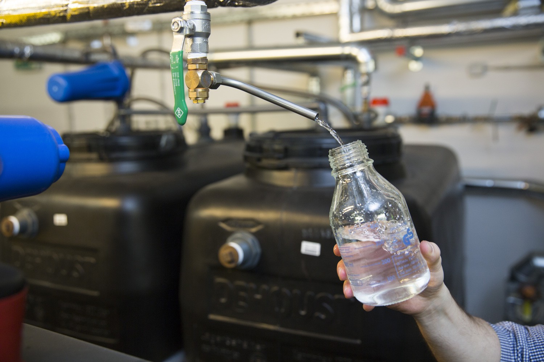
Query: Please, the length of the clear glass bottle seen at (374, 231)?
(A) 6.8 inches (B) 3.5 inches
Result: A
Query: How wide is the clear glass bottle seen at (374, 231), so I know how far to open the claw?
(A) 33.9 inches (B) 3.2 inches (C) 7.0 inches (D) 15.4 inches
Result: B
